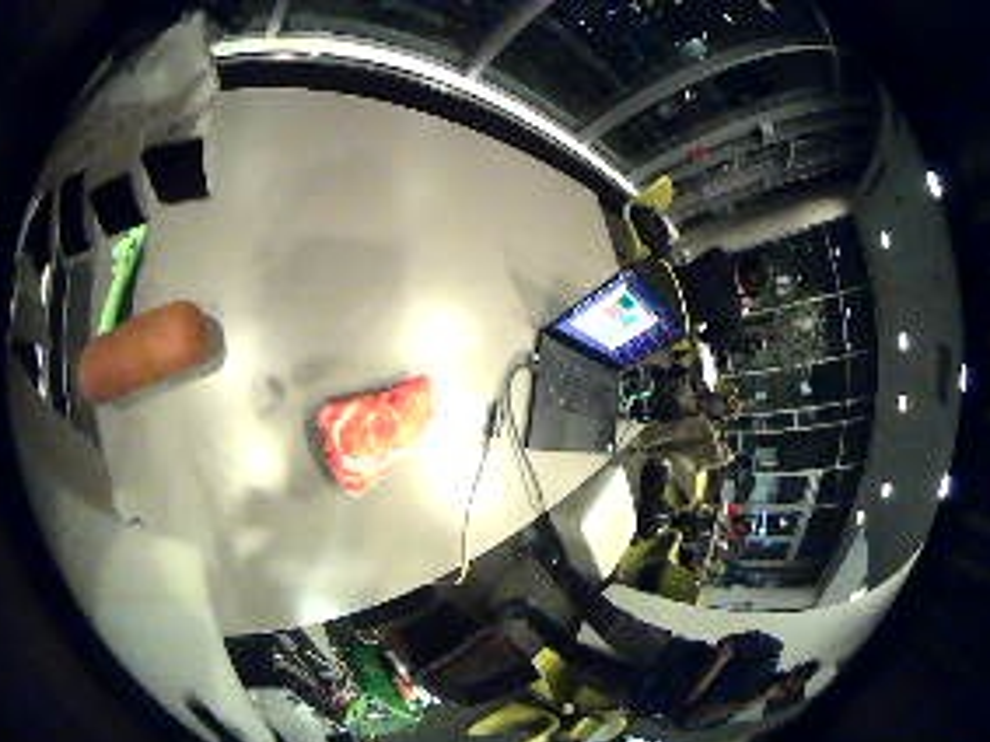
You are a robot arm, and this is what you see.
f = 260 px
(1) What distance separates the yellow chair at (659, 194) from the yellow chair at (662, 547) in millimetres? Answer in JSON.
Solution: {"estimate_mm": 3038}
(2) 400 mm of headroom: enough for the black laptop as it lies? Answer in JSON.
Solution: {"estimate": true}
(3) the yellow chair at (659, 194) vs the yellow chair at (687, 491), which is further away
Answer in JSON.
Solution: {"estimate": "yellow chair at (687, 491)"}
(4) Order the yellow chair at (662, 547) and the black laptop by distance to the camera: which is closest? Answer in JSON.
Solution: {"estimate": "black laptop"}
